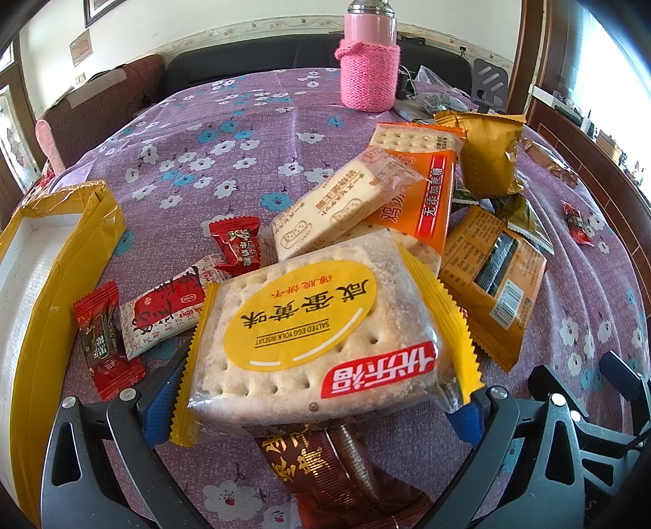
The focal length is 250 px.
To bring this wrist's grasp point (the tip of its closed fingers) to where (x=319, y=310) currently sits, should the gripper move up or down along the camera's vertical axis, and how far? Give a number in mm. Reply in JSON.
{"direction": "up", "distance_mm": 20}

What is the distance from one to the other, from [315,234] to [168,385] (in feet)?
0.306

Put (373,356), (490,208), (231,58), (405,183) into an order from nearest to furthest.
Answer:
(373,356), (405,183), (490,208), (231,58)

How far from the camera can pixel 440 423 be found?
0.087 m

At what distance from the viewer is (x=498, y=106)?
0.719 ft

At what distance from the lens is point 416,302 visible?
7.3cm

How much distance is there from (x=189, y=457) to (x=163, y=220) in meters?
0.159

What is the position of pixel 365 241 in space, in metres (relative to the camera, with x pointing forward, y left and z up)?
(0.099, -0.021, 0.010)

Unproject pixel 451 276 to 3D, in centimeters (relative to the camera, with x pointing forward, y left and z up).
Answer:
(11.4, -7.0, -0.5)

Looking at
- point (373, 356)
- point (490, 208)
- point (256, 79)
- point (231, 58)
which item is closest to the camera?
point (373, 356)

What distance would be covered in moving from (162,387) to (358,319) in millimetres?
73

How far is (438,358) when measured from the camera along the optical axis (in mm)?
60

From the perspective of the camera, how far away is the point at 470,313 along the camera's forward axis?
0.107 m

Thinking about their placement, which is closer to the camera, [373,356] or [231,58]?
[373,356]

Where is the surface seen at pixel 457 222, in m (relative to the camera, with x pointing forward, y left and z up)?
(0.141, -0.092, 0.028)

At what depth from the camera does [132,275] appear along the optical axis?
0.134 metres

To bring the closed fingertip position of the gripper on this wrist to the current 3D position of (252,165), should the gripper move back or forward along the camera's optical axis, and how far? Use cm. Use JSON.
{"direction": "forward", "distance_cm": 6.8}

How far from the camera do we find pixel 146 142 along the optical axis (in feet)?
0.681

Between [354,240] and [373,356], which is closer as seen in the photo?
[373,356]

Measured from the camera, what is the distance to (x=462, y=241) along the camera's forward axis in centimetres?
12.7

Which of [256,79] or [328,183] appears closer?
[328,183]

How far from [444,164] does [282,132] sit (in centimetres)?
17.0

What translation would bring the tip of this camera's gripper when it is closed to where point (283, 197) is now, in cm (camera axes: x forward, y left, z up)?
(4.2, 2.1, 8.4)

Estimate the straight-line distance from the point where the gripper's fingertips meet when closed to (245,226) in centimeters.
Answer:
7.1

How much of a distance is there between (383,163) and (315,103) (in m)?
0.263

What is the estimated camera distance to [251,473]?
0.251 ft

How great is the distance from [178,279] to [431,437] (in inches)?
5.75
